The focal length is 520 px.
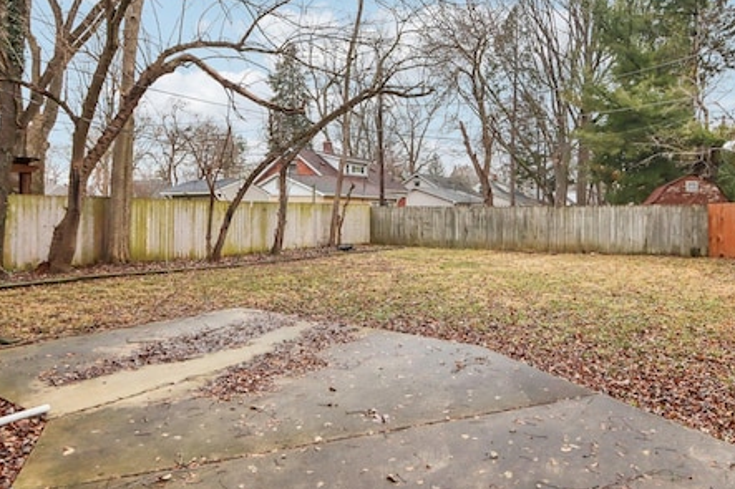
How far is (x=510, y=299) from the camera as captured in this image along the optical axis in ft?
21.8

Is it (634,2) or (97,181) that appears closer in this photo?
(634,2)

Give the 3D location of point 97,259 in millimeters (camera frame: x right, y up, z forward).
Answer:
(-5194, -246, 10727)

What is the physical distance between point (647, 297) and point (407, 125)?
20.8 metres

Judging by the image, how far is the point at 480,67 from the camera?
55.2 ft

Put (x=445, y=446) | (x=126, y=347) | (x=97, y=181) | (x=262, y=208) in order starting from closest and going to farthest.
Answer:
1. (x=445, y=446)
2. (x=126, y=347)
3. (x=262, y=208)
4. (x=97, y=181)

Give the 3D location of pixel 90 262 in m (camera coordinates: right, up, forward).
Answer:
(-5.25, -0.31, 10.60)

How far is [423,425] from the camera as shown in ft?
9.29

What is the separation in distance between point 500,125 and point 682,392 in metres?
18.5

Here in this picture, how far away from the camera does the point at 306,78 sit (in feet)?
55.8

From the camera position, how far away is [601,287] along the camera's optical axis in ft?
24.7

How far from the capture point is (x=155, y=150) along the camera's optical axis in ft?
82.8

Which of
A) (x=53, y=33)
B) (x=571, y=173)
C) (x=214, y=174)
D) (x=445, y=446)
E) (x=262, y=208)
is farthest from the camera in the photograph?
(x=571, y=173)

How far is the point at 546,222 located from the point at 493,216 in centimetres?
159

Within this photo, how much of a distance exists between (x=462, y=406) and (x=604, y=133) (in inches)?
575

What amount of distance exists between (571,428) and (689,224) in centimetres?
1199

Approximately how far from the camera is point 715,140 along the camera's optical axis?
1333 centimetres

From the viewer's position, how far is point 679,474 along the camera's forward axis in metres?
2.25

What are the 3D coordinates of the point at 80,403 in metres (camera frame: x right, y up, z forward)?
(-1.62, -0.90, 3.24)

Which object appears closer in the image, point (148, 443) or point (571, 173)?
point (148, 443)

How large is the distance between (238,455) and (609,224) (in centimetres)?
1307

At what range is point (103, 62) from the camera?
7.55 meters
